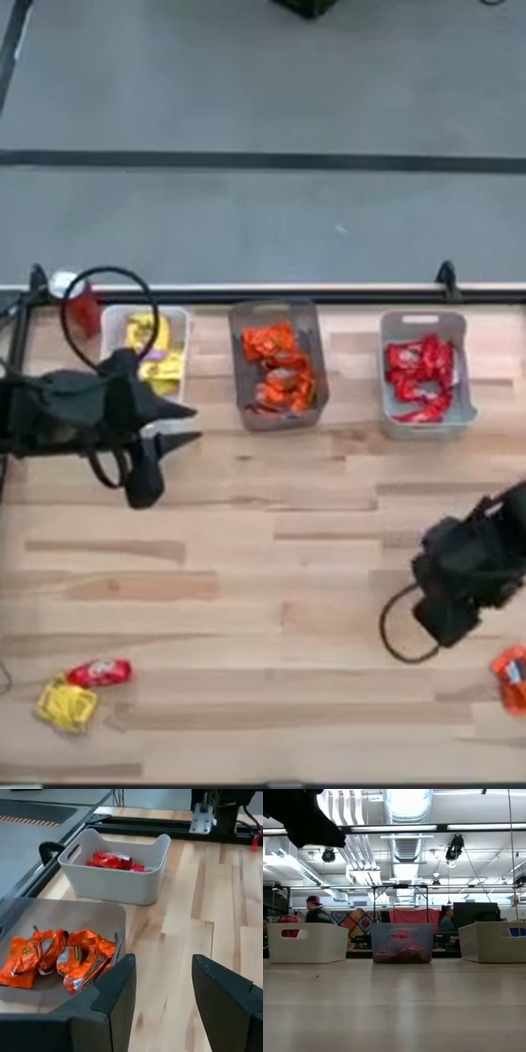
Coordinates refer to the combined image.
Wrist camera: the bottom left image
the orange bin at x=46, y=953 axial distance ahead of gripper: 8.3 in
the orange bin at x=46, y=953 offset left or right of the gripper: left by 6.0 in
